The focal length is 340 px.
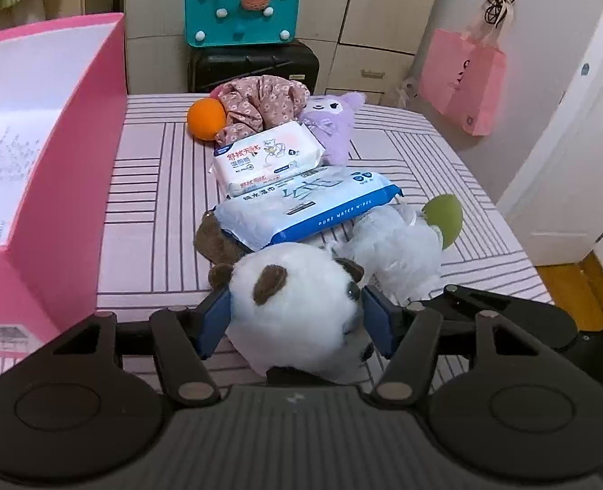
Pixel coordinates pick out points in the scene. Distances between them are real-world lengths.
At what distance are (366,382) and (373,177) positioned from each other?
13.9 cm

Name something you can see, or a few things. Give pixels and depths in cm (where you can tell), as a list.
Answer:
- orange ball (206, 118): 27.7 cm
- teal handbag (240, 12): 68.7 cm
- open pink box (76, 161): 15.6 cm
- white mesh sponge (394, 247)
- purple plush (335, 125): 30.8 cm
- pink bag (462, 80): 84.2 cm

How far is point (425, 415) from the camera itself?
0.176 feet

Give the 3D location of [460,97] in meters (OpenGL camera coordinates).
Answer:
(0.479, 0.429, -0.861)

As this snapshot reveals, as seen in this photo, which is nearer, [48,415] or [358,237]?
[48,415]

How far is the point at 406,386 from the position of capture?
62 millimetres

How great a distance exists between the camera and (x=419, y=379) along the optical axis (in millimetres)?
64

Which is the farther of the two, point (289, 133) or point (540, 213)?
point (540, 213)

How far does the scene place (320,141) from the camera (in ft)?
0.961

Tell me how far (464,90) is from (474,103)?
0.215ft

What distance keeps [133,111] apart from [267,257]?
27.5 centimetres

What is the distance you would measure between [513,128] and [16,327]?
40.89 inches

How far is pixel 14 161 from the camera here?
0.751ft

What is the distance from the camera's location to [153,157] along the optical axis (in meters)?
0.276

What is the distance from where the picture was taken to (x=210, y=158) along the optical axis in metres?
0.290

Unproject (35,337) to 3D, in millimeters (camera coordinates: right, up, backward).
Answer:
(-129, -49, -123)

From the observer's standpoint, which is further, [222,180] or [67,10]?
[67,10]

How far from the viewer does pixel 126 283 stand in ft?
0.655
